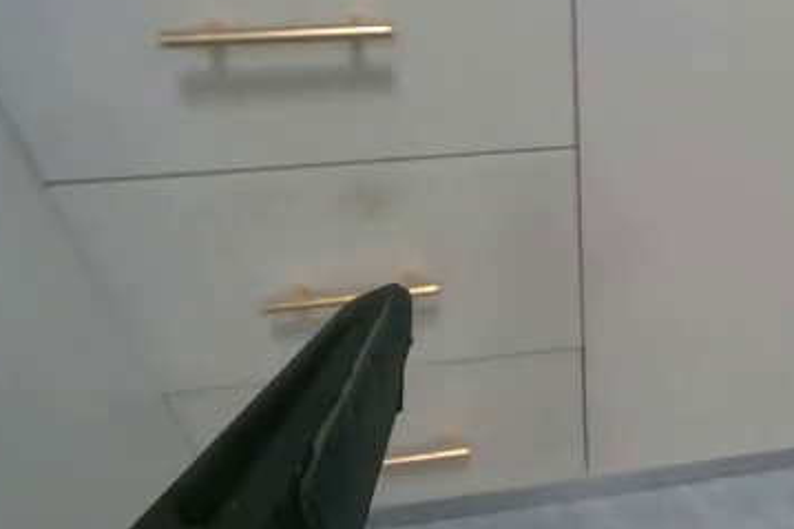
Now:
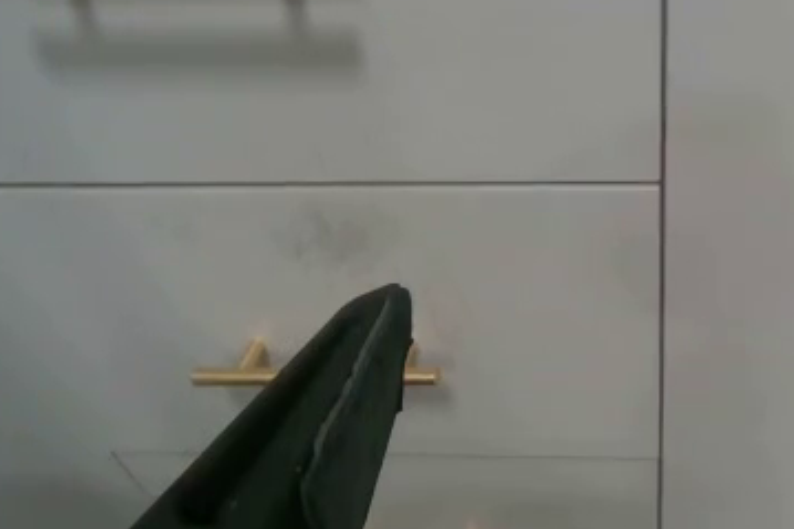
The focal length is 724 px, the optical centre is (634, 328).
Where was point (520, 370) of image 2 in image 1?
[484, 292]
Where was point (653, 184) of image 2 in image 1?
[571, 148]
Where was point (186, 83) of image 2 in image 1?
[282, 100]
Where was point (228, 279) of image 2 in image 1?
[284, 238]
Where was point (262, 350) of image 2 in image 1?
[300, 292]
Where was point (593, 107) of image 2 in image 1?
[534, 103]
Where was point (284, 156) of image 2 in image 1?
[337, 145]
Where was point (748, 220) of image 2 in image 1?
[628, 170]
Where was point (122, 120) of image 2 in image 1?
[233, 127]
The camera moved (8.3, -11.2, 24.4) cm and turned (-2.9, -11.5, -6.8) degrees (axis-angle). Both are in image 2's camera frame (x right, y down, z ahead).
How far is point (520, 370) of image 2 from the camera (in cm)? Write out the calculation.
Match in image 1: (484, 292)
Lens distortion: small
With the camera's turn undone = (484, 292) rotated by (2.9, 11.5, 6.8) degrees = (638, 247)
Disparity in y = 247 - 370 = -123 px
Pixels from centre = 247 - 328 = -81 px
Depth = (focal length * move down - pixels from centre * move ahead) / disparity = (724 * (-11.2) - (-81) * 24.4) / (-123) = (-8108.8 - (-1976.4)) / (-123) = -6132.4 / (-123) = 49.9 cm
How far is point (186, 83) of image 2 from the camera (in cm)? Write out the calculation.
Match in image 1: (282, 100)
Lens distortion: small
With the camera's turn undone = (282, 100) rotated by (2.9, 11.5, 6.8) degrees = (472, 46)
Disparity in x = 472 - 186 = 286 px
Pixels from centre = 472 - 634 = -162 px
Depth = (focal length * move right - pixels from centre * move ahead) / disparity = (724 * 8.3 - (-162) * 24.4) / 286 = (6009.2 - (-3952.8)) / 286 = 9962 / 286 = 34.8 cm
